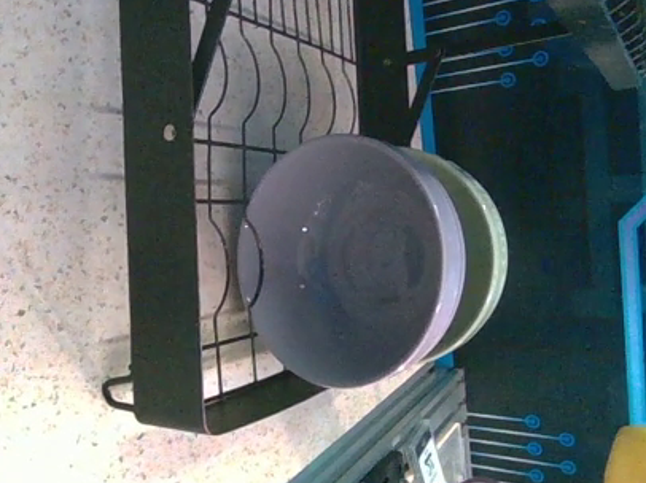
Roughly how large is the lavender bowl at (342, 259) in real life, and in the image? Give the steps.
True span ≈ 15.0 cm
Edge pixels: (351, 135), (351, 386)
Span in pixels = 386 − 135 = 251 px
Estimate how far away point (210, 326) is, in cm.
41.9
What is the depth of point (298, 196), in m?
0.42
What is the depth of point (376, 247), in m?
0.42
